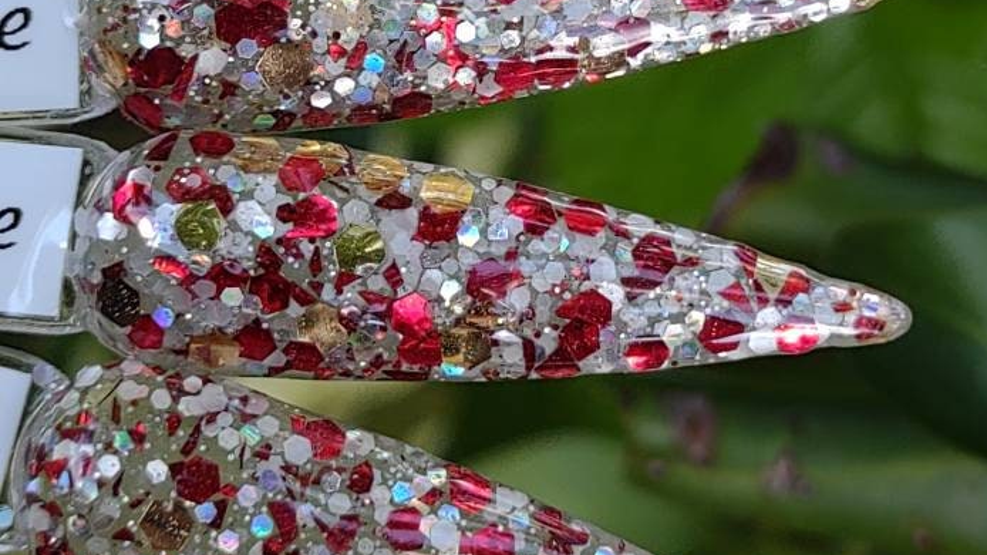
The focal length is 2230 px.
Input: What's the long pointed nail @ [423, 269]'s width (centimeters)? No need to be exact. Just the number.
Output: 1
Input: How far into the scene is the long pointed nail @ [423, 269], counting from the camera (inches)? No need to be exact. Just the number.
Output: 5
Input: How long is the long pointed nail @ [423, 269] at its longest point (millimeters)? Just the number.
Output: 43
